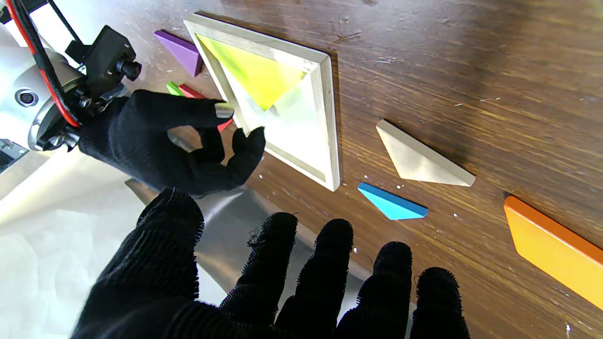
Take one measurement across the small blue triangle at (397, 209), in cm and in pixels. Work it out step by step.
True size ~ 5.8 cm
Endpoints: (363, 195), (419, 218)
Size in pixels = sqrt((419 - 363)**2 + (218 - 195)**2) = 61 px
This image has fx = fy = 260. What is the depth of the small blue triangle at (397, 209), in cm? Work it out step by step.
Distance = focal length * true size / size in pixels = 260 * 5.8 / 61 = 24.7 cm
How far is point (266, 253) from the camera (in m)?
0.118
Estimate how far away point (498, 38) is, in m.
0.103
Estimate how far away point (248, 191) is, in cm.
67.6
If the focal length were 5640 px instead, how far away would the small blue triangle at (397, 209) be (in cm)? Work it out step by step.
Distance = focal length * true size / size in pixels = 5640 * 5.8 / 61 = 536.3 cm
